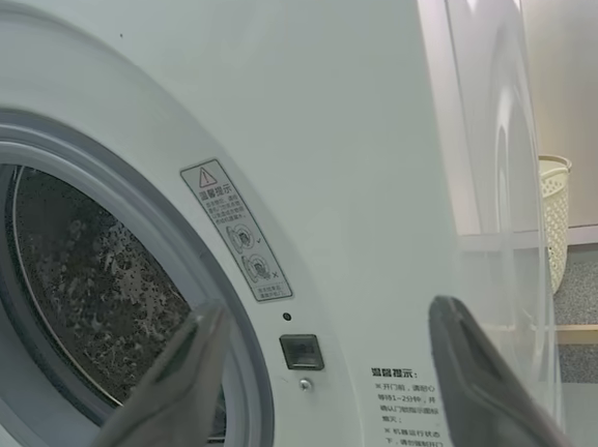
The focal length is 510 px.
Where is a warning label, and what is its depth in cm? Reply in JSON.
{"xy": [204, 177], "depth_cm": 27.1}
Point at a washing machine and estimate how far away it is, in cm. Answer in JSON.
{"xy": [177, 65], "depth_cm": 23.3}
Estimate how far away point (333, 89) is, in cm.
20.9
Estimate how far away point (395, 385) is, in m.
0.251
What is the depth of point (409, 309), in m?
0.234
